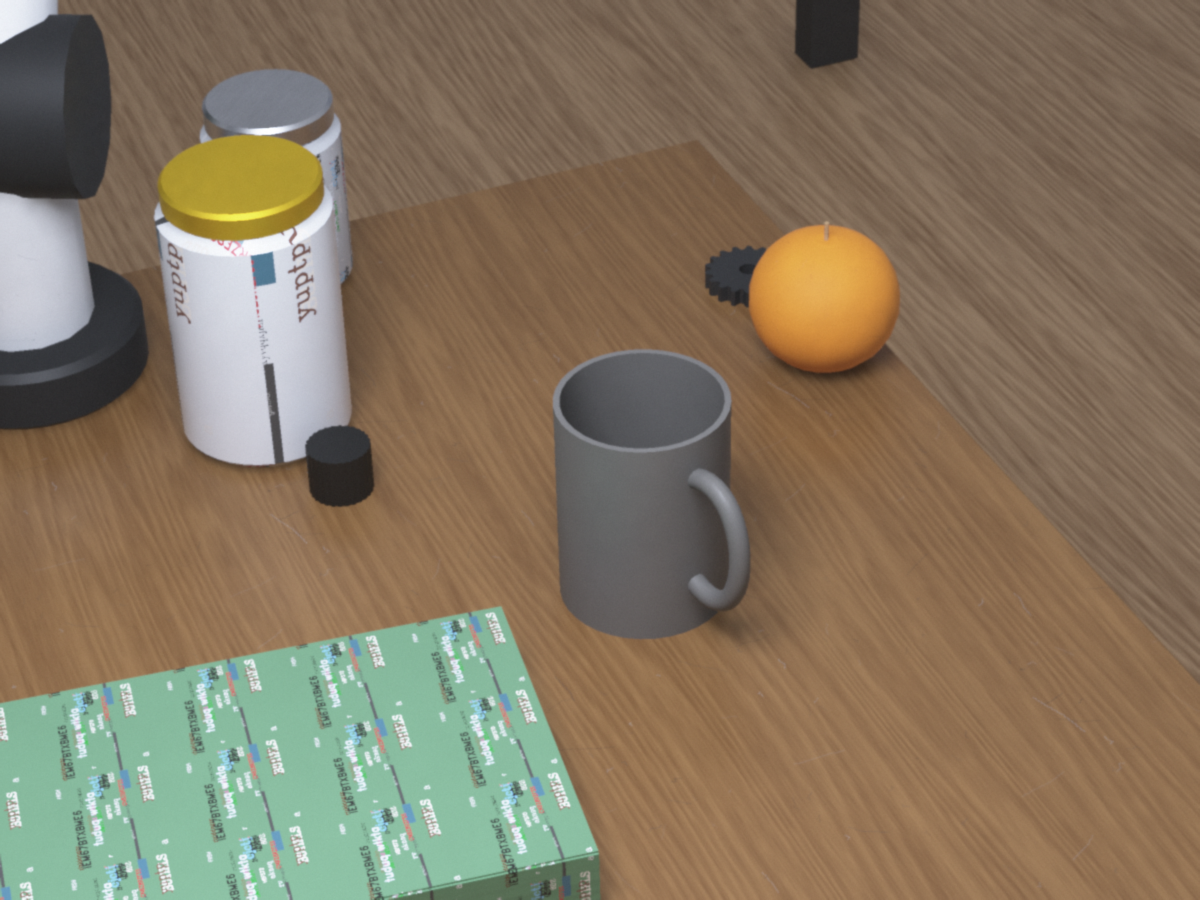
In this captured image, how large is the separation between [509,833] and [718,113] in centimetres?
242.5

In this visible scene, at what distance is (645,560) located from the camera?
4.113 ft

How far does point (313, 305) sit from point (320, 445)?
0.233ft

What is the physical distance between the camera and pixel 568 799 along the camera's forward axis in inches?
45.19

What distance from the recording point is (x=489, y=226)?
1.58m

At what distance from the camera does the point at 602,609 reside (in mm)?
1278

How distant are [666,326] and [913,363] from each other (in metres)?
1.55

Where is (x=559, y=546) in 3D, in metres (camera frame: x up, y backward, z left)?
(-0.046, -1.291, 0.019)

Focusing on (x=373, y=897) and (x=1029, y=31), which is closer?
(x=373, y=897)

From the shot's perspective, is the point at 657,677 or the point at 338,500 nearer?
the point at 657,677

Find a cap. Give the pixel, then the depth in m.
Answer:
(339, 466), 1.355 m

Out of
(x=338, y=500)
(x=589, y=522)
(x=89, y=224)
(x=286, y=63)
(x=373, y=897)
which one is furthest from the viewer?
(x=286, y=63)

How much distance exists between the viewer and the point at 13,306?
1410mm

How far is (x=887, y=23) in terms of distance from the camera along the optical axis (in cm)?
366.5

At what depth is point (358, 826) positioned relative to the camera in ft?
3.73

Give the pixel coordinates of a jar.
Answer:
(252,298)

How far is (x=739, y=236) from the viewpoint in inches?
61.75

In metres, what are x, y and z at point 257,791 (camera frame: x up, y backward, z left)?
(-0.145, -1.156, 0.145)

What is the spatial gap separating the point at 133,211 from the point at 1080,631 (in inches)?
87.14
